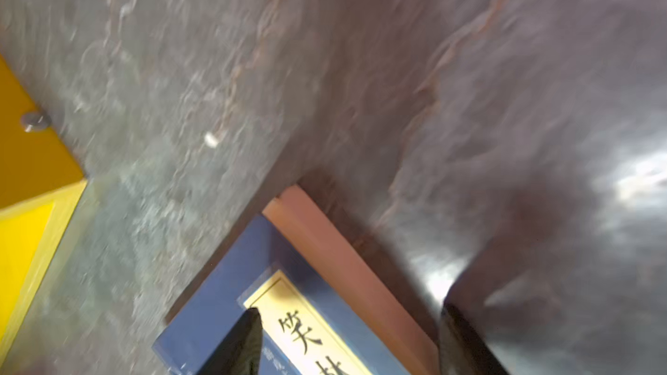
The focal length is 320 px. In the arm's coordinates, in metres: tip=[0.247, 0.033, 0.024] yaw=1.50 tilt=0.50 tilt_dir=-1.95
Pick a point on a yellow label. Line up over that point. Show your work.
Yellow label: pixel (333, 370)
Where the gripper would land: (341, 329)
Error right in the picture ≈ -0.002 m
Error up in the picture ≈ -0.015 m
Picture right, in the arm's axes = (cos(yaw), sin(yaw)) = (cos(1.50), sin(1.50)) = (0.071, 0.997)
Picture up, in the arm's axes = (-sin(yaw), cos(yaw)) = (-0.997, 0.071)
Move = error right × picture right + error up × picture up = -0.002 × (0.071, 0.997) + (-0.015) × (-0.997, 0.071) = (0.015, -0.003) m
Goal = tip + move = (0.247, 0.033) + (0.015, -0.003) = (0.262, 0.030) m
Distance to move = √(0.015² + (-0.003)²) = 0.015 m
Lined up before moving (within 0.02 m)? 0.015 < 0.02, so yes
